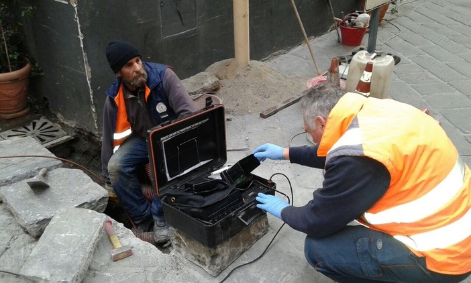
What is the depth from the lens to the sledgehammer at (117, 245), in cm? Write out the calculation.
Edge pixels: (109, 218), (120, 259)
Actual size across the line of sight ≈ 26.4 cm
Size in pixels = √((120 - 109)² + (259 - 218)²) = 42 px
Focal length ≈ 430 px
Distance = focal length × actual size / size in pixels = 430 × 26.4 / 42 = 270.3 cm
